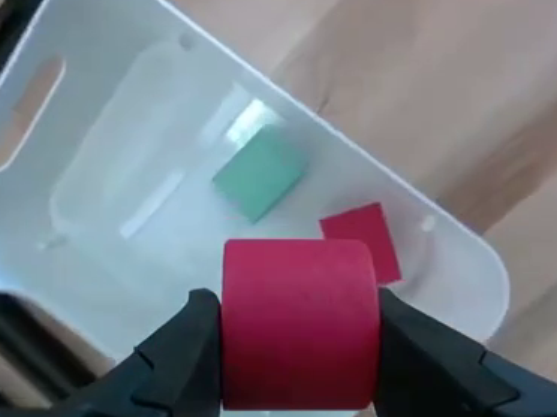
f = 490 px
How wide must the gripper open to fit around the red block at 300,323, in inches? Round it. approximately 1 in
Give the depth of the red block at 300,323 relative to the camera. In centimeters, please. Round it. approximately 9 cm
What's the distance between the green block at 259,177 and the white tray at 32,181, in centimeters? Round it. approximately 11 cm
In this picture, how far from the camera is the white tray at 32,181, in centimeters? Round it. approximately 24 cm
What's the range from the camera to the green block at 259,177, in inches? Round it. approximately 10 in
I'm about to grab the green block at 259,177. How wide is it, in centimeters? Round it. approximately 4 cm
